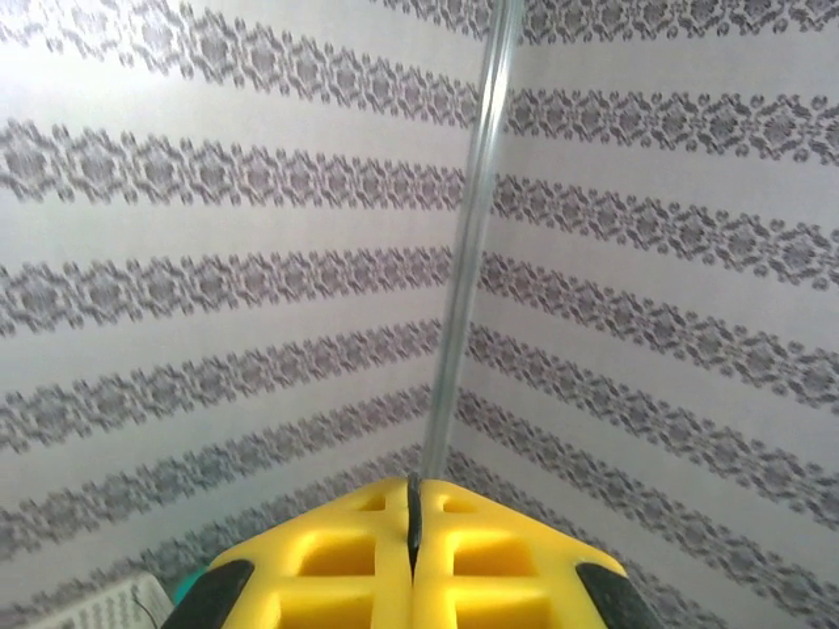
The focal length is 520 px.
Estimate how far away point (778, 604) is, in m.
0.65
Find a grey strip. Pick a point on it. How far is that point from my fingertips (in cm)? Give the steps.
Where the fingertips would meet: at (415, 507), depth ≈ 9.4 cm
Grey strip: at (784, 367), depth ≈ 61.5 cm
Ahead = object depth − fingertip depth = 61.5 − 9.4 = 52.1 cm
Right of the fingertips ≈ 45.0 cm
Down from the fingertips ≈ 2.5 cm
Straight-line distance = √(ahead² + right² + down²) = √(52.1² + 45.0² + 2.5²) = 68.9 cm
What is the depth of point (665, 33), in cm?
65.9
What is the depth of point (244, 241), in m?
0.65
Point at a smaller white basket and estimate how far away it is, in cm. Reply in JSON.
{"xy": [114, 608], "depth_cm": 65.3}
